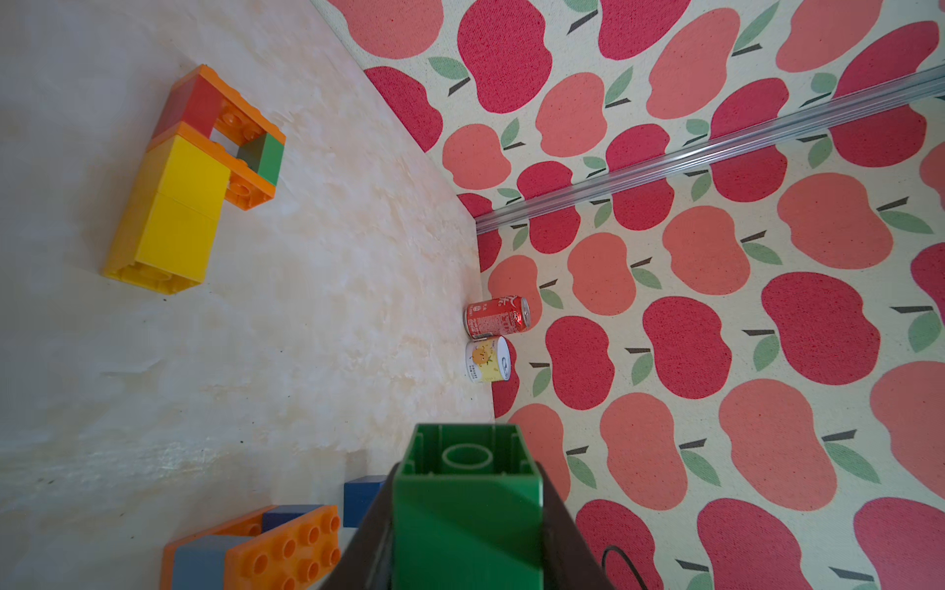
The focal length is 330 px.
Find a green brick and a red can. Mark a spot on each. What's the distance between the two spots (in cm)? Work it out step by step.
Green brick: pixel (467, 478), depth ≈ 7.1 cm
Red can: pixel (500, 316), depth ≈ 59.9 cm
Offset across the image ≈ 6.2 cm
Depth offset = 59.9 − 7.1 = 52.8 cm
Distance = √(offset across the image² + depth offset²) = √(6.2² + 52.8²) = 53.2 cm
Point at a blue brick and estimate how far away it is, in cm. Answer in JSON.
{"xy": [362, 488], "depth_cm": 28.0}
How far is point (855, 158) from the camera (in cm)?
63.4
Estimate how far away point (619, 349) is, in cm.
69.6
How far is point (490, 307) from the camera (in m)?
0.612
